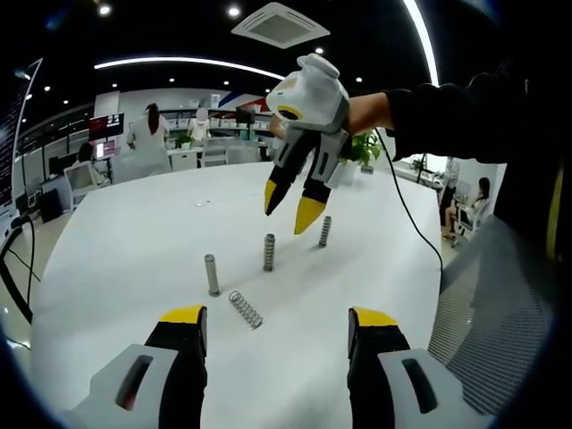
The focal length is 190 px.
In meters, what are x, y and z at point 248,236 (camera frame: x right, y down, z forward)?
(-0.065, 0.027, 0.366)

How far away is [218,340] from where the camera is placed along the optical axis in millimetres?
163

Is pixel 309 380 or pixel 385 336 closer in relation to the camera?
pixel 385 336

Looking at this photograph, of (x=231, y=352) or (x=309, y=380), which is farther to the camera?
(x=231, y=352)

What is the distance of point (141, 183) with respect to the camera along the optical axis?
698 millimetres

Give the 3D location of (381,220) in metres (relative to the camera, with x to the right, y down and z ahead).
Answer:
(0.298, -0.007, 0.508)

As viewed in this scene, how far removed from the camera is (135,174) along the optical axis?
2.965 ft

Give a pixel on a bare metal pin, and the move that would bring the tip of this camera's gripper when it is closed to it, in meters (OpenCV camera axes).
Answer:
[211, 274], offset (-0.086, 0.003, 0.090)

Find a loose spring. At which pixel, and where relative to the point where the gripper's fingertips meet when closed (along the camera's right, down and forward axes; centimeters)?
[243,309], offset (-4.9, 4.6, 9.1)

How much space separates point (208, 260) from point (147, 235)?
23.7 cm

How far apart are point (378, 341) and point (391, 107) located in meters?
0.260

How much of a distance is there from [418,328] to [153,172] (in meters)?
1.410

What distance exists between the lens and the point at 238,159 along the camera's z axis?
9.311 feet

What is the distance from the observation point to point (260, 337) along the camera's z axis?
0.571 feet

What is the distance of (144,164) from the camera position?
0.951 meters

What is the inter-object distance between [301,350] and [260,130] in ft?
19.982

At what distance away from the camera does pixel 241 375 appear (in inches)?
5.11

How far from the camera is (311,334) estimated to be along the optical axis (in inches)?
7.13

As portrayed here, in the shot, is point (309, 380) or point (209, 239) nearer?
point (309, 380)
